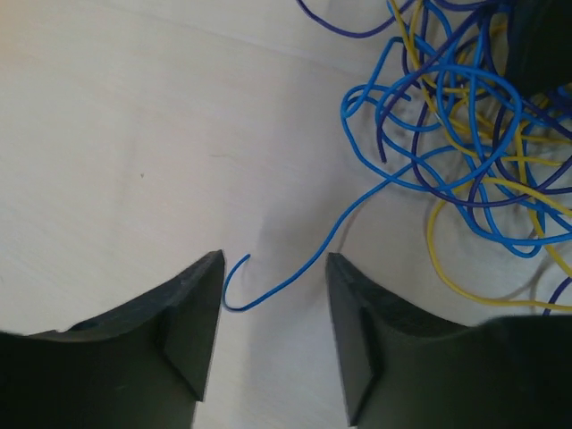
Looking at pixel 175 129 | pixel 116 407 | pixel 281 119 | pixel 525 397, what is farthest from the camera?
pixel 175 129

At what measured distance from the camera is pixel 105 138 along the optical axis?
214 millimetres

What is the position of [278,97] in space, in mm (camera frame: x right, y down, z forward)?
(-5, -58, 166)

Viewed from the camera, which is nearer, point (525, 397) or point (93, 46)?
point (525, 397)

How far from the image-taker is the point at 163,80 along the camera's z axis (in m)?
0.192

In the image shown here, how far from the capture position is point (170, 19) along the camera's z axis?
0.185 metres

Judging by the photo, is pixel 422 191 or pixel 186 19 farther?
pixel 186 19

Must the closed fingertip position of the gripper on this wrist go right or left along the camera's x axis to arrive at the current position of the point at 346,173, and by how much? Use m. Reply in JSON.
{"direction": "right", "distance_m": 0.032}

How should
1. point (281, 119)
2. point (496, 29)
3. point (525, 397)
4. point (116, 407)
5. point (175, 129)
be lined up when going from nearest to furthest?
point (525, 397), point (116, 407), point (496, 29), point (281, 119), point (175, 129)

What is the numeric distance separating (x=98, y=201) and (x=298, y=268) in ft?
0.462

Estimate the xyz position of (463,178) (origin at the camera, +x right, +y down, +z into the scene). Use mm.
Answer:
(61, -14, 121)

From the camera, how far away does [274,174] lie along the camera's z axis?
0.172 m

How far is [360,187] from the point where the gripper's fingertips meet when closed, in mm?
49

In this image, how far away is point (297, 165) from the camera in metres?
0.167

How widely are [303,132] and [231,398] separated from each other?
0.498 feet

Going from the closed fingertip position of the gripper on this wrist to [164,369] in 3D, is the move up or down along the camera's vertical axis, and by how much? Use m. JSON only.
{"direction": "down", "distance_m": 0.017}

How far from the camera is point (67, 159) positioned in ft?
0.754

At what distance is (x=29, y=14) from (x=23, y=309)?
21.2 centimetres

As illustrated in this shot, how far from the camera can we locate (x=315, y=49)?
0.157 metres

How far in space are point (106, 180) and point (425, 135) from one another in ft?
0.610

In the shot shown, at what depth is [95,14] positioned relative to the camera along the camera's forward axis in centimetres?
20.6

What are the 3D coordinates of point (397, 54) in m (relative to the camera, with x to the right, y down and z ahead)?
(0.045, -0.068, 0.143)

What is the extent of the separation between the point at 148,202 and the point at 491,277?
0.180 meters

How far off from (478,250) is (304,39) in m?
0.119

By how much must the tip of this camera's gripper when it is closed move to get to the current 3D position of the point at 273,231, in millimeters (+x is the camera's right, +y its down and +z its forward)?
(-2, -10, 26)

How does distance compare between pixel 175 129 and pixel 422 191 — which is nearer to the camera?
pixel 422 191

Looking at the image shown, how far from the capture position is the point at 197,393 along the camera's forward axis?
0.336ft
